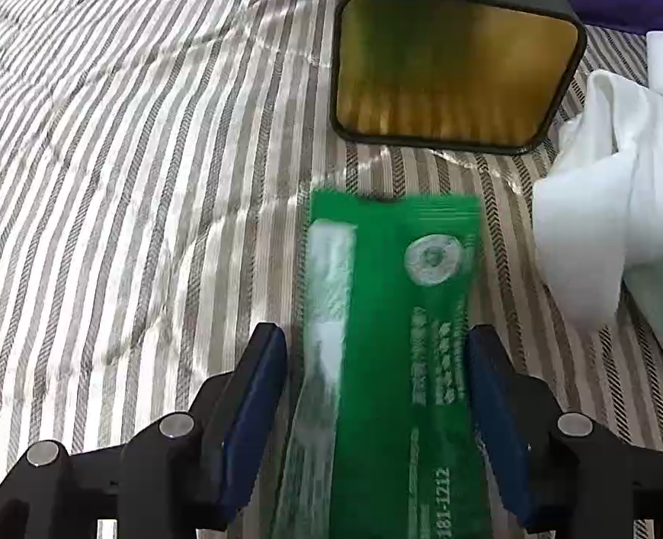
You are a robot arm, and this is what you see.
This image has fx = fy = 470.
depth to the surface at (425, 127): 15.8cm
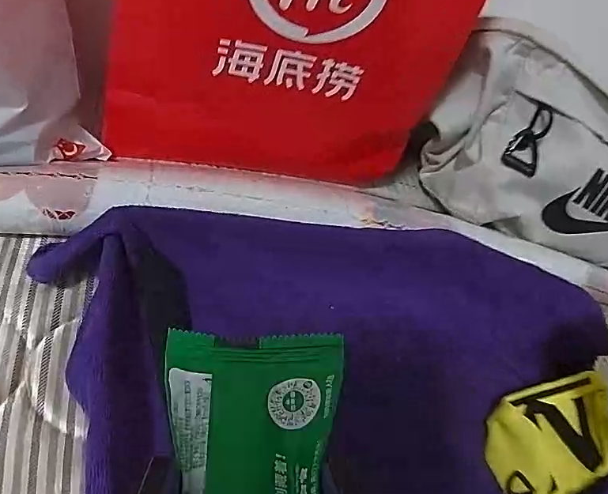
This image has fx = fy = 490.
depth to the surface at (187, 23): 26.7cm
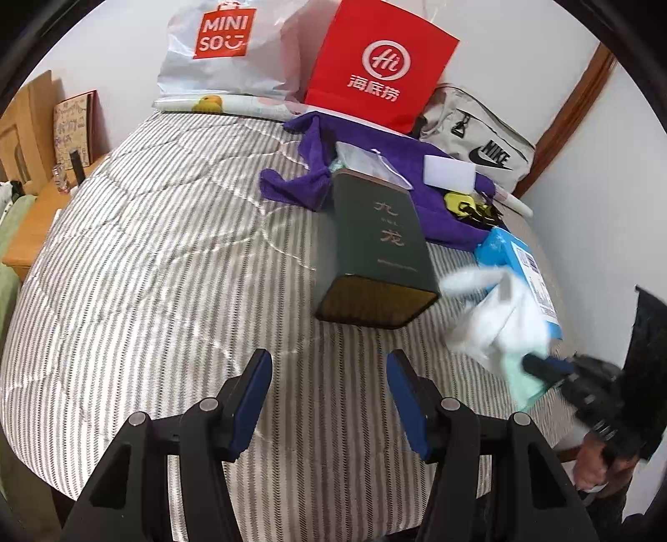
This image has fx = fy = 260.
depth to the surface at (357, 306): 17.9cm
